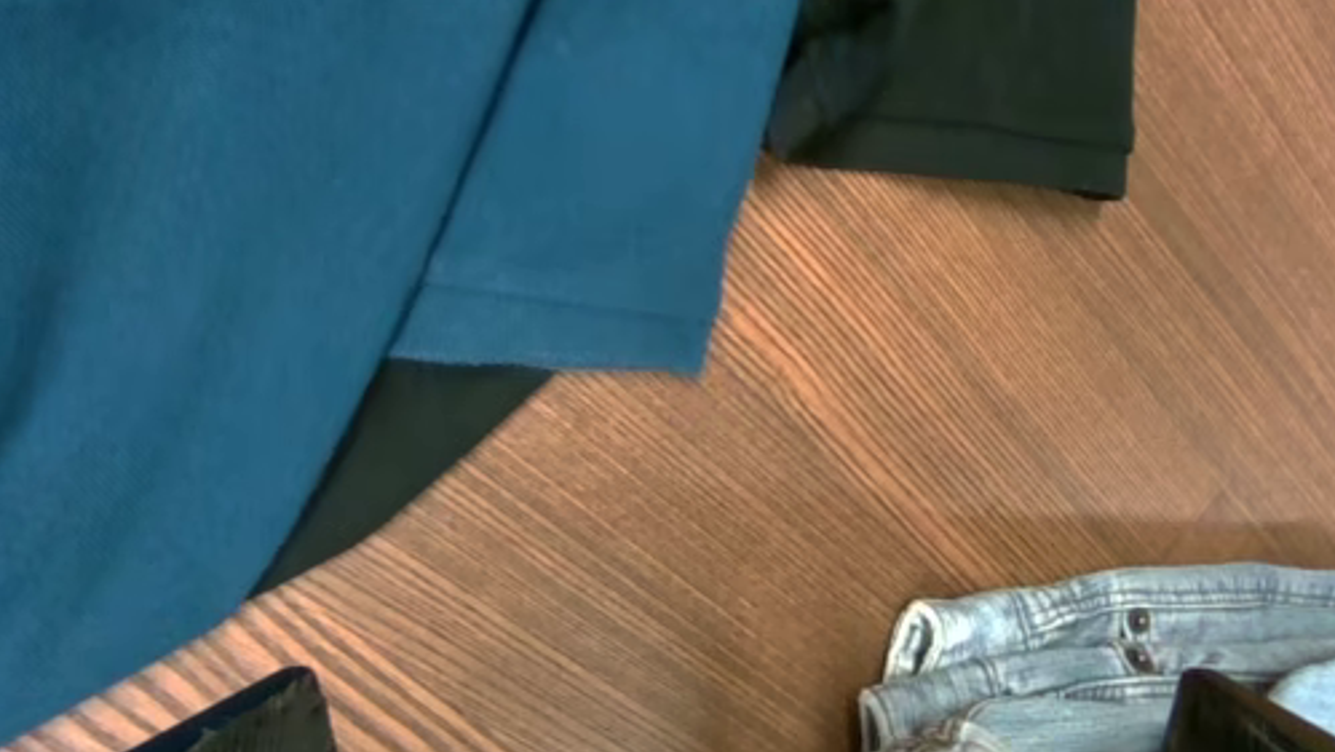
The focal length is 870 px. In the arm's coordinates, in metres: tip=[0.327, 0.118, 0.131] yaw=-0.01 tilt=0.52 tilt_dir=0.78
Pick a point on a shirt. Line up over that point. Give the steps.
Shirt: at (223, 164)
Where the gripper would land: (547, 484)
Error right in the image: about -0.067 m
Error up in the image: about 0.074 m
Image right, in the arm's axes = (cos(yaw), sin(yaw)) = (cos(-0.01), sin(-0.01)) = (1.000, -0.010)
Image up, in the arm's axes = (-sin(yaw), cos(yaw)) = (0.010, 1.000)
Move = error right * image right + error up * image up = -0.067 * (1.000, -0.010) + 0.074 * (0.010, 1.000) = (-0.066, 0.075) m
New position = tip + move = (0.327, 0.118) + (-0.066, 0.075) = (0.261, 0.193) m
Length of the move = sqrt((-0.066)^2 + 0.075^2) = 0.100 m
Lined up already (within 0.02 m)? 0.100 >= 0.02, so no
